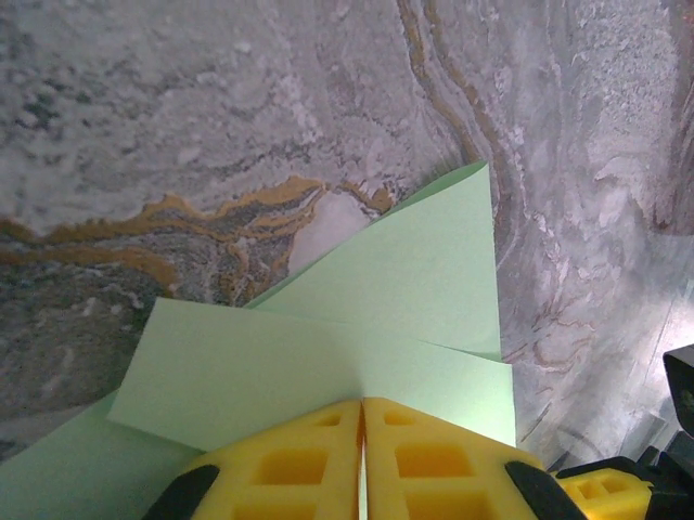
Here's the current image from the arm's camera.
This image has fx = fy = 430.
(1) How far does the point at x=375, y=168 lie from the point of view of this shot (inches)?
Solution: 3.0 inches
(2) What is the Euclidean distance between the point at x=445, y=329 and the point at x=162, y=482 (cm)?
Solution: 6.6 centimetres
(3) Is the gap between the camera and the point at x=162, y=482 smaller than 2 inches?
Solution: No
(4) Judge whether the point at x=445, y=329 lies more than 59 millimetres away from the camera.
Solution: Yes
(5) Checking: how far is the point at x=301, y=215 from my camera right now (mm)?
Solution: 68 millimetres
